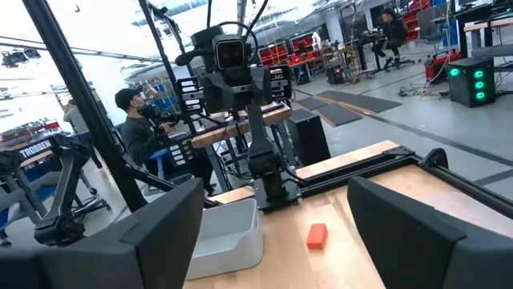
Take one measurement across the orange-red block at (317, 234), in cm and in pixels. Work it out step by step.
Physical size ≈ 5.5 cm
Opposite edges: (317, 223), (317, 249)
Size in the image = 249 - 223 = 26 px
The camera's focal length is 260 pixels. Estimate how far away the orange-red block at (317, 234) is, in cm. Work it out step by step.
Distance from the camera = focal length · physical size / size in the image = 260 · 5.5 / 26 = 55.0 cm
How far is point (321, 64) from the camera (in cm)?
614.6
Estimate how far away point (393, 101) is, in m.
4.041
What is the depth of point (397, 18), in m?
5.096
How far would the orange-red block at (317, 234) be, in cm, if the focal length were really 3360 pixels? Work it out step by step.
Distance from the camera = focal length · physical size / size in the image = 3360 · 5.5 / 26 = 710.8 cm
